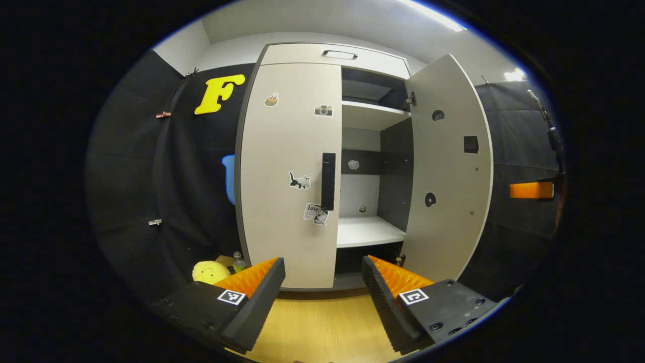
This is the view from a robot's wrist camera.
### What's the depth to the black handle located at <328, 180>?
357 mm.

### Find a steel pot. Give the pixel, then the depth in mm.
Steel pot not found.

### What's the camera depth reading for the yellow plush toy?
471 mm.

### How much more distant from the viewpoint is the spot at pixel <232, 144> than the spot at pixel <352, 87>?
166 mm.

